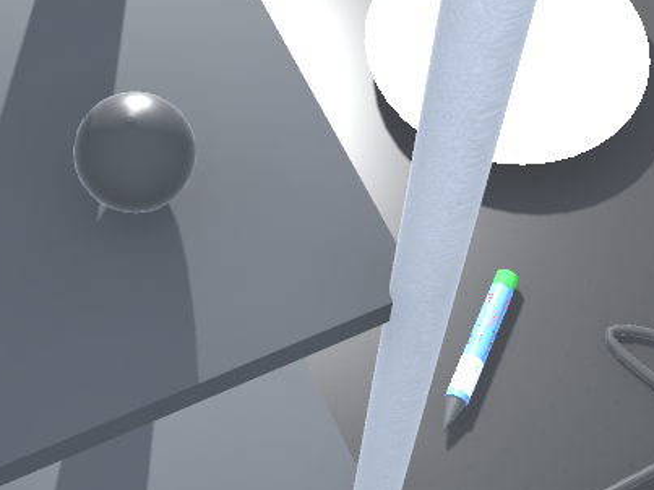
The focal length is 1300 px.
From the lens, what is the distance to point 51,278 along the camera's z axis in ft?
1.402

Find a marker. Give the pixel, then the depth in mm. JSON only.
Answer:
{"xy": [479, 344], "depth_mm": 679}

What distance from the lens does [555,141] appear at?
736mm

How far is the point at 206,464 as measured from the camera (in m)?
0.641

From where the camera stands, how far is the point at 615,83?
0.758m

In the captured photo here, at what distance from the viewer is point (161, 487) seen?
0.635m

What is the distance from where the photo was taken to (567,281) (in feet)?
2.335

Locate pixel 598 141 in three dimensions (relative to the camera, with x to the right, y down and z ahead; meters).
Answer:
(0.153, -0.058, 0.728)

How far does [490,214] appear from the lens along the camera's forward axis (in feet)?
2.393

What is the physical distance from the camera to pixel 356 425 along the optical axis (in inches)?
26.33

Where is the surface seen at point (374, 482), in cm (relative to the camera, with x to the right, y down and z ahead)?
(2.1, 10.4, 57.7)

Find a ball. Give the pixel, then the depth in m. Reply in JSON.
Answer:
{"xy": [135, 151], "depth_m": 0.408}
